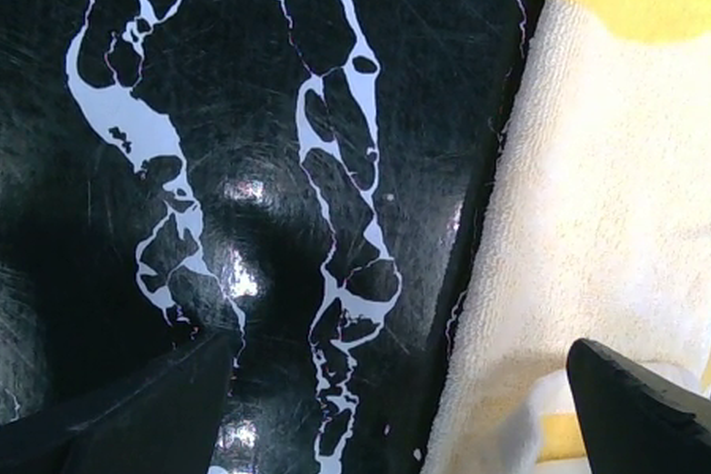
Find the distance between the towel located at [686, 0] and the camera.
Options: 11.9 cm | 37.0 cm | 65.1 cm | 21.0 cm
21.0 cm
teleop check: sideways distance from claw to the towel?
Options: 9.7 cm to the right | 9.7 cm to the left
9.7 cm to the right
